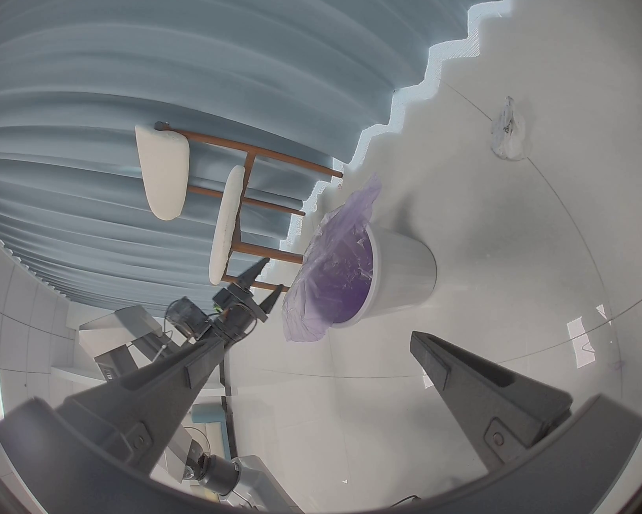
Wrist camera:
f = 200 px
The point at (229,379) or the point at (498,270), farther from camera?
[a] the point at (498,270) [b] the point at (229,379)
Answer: b
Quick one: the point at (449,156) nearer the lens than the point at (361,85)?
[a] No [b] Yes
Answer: b
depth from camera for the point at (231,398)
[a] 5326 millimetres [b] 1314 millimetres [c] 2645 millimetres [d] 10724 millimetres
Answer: c
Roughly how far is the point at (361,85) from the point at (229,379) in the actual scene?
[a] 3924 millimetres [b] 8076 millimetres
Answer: a
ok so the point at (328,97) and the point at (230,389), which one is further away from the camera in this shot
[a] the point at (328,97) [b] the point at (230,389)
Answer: b
